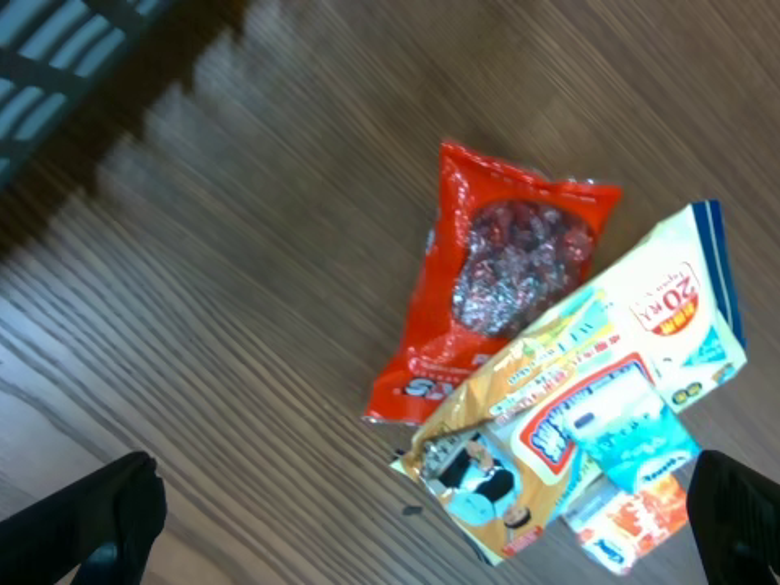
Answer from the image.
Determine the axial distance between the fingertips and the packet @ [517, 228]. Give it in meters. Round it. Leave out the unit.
0.19
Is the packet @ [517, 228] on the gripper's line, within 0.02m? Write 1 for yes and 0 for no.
0
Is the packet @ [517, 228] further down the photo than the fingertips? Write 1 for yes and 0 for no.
0
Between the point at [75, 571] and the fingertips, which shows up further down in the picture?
the point at [75, 571]
